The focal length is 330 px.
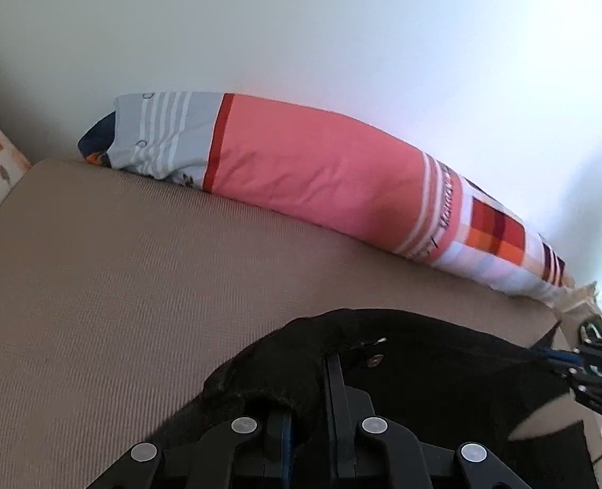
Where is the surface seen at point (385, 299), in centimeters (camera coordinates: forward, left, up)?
(43.4, -11.7, -7.5)

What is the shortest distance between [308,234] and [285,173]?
96mm

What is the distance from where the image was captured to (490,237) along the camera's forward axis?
0.478 meters

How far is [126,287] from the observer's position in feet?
0.941

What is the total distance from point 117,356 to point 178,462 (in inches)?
8.82

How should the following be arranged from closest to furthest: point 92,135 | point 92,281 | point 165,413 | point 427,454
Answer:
point 427,454 → point 165,413 → point 92,281 → point 92,135

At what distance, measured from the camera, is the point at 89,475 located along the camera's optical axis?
160 millimetres

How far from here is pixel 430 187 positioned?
443mm

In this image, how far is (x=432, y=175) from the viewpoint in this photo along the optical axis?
0.446m

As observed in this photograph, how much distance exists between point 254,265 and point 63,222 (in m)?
0.236

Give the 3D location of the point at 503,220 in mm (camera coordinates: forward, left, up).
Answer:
(487, -350, 49)

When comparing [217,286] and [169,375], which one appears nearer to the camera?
[169,375]

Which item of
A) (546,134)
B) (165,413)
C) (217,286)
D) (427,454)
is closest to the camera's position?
(427,454)

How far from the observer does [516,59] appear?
1.209 feet

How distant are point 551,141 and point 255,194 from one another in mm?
542

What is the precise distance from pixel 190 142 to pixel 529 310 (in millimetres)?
787

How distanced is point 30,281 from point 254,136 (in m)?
0.304

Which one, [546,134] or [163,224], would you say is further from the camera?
[546,134]

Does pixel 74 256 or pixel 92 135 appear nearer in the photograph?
pixel 74 256

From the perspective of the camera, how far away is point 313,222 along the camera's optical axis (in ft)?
1.532

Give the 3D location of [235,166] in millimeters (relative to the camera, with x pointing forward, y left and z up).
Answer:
(395, 82, 98)

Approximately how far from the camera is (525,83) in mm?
392

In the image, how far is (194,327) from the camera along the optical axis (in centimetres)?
29.3
